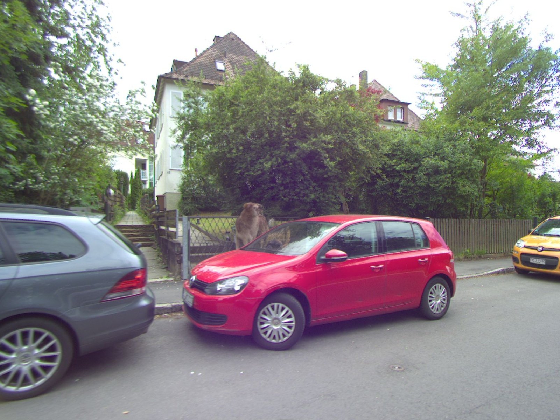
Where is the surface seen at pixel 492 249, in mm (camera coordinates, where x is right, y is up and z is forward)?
(7261, -1306, 11577)

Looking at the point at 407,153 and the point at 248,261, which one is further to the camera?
the point at 407,153

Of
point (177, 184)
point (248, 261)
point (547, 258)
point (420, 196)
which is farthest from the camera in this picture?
point (177, 184)

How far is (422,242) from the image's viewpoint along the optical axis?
5.00 m

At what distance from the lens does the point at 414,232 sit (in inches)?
200

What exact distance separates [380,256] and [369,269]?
11.2 inches

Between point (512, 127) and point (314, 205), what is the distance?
8.06 meters

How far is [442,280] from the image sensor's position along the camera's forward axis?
5.06 m

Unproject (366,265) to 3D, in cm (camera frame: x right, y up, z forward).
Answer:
(111, -69, 437)

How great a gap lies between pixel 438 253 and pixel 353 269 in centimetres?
170

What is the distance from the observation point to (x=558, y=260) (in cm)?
767

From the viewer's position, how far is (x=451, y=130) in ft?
40.4

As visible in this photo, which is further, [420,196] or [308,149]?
[420,196]

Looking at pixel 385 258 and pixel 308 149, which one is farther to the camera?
pixel 308 149

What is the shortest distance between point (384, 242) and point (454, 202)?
8.27 m

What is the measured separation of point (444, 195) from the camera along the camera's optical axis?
498 inches

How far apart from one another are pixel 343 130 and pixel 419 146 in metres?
4.46

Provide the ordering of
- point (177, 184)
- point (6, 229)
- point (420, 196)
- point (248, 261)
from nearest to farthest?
1. point (6, 229)
2. point (248, 261)
3. point (420, 196)
4. point (177, 184)

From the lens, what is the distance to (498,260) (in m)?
9.67

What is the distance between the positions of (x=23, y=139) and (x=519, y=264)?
466 inches

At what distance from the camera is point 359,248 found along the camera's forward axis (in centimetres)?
441

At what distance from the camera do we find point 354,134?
27.0 feet

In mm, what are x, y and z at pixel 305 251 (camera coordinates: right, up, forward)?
(303, -472, 4040)
